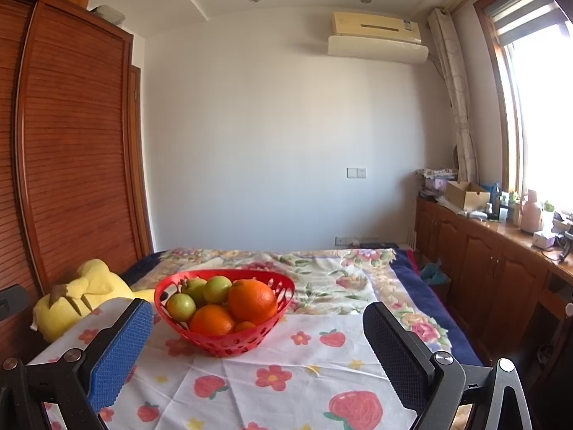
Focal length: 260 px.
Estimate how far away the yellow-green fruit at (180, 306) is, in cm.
42.5
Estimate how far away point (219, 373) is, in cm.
36.0
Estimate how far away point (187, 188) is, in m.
2.34
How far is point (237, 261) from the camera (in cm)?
146.7
